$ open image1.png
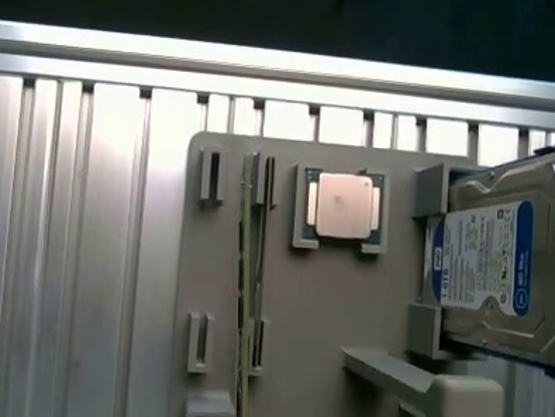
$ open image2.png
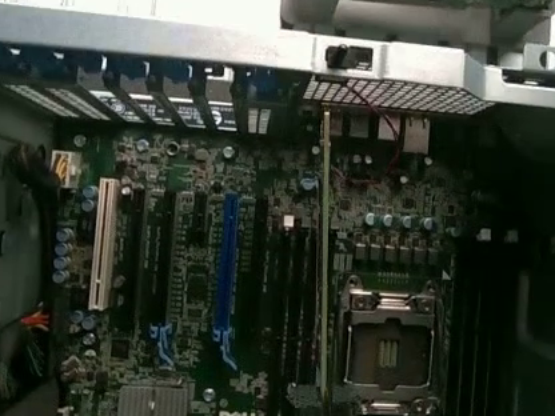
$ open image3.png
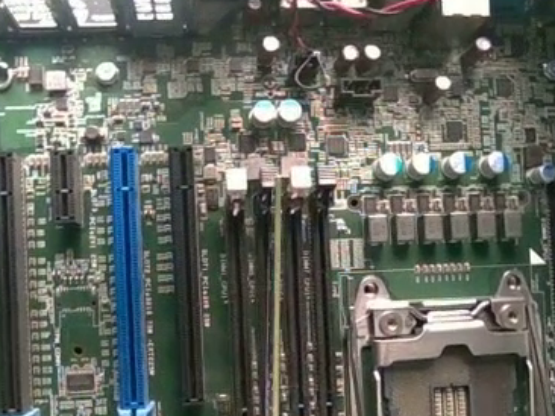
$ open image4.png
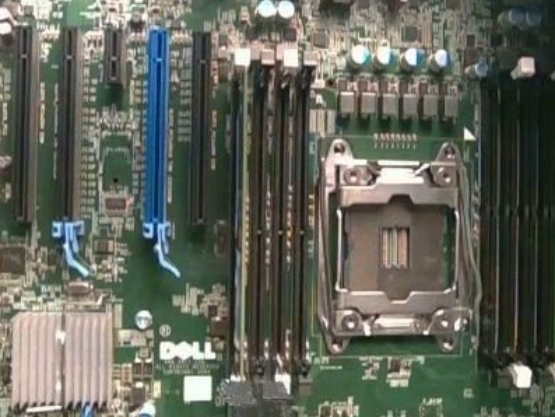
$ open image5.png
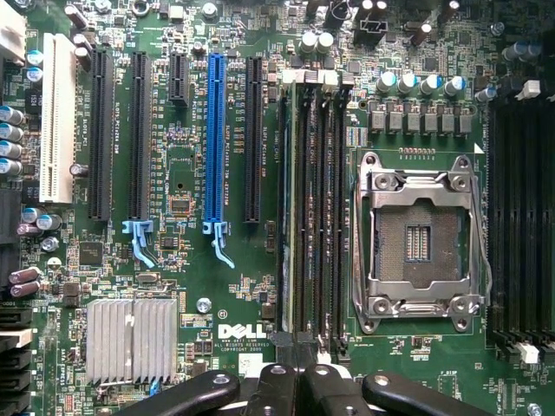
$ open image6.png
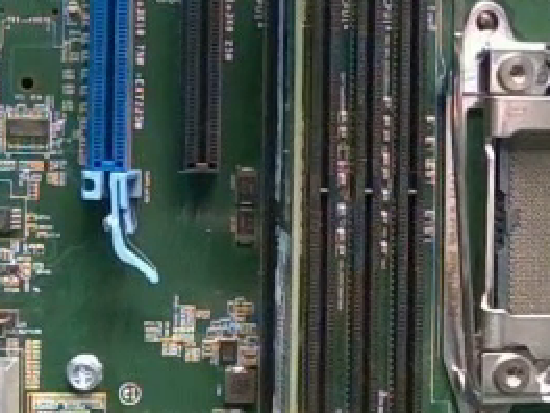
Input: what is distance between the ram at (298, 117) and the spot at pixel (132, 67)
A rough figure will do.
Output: 0.04 meters
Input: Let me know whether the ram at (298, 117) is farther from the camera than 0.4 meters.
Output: No
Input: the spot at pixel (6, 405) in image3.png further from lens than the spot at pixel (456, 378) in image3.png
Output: No
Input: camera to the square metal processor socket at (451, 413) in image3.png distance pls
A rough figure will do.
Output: 0.22 meters
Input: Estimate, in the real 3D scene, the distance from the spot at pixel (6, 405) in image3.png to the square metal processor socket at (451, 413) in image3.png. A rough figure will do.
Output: 0.16 meters
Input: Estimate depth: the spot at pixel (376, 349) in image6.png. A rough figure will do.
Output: 0.19 meters
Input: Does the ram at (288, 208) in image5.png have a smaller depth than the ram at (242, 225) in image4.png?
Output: Yes
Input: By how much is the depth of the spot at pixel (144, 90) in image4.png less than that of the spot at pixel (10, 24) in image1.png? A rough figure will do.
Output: 0.11 meters
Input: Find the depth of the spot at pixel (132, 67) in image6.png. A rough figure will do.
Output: 0.19 meters
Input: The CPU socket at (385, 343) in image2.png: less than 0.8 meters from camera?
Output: Yes
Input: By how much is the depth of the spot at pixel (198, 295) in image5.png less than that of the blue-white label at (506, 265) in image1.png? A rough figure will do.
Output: 0.11 meters
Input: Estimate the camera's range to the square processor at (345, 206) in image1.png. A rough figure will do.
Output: 0.38 meters
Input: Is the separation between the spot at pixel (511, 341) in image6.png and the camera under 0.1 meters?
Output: No
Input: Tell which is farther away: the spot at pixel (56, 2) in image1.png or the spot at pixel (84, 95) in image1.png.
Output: The spot at pixel (56, 2) in image1.png
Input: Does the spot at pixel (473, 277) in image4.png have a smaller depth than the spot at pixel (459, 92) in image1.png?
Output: Yes
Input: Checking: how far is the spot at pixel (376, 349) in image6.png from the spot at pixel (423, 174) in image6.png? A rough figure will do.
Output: 0.04 meters
